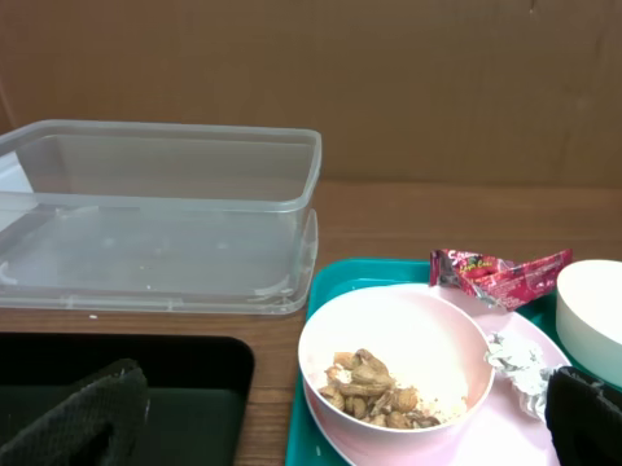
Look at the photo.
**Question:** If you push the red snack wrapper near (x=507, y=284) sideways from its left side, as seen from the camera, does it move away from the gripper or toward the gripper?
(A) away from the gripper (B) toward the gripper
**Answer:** A

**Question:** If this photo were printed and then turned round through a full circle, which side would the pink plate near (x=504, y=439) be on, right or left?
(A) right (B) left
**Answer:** A

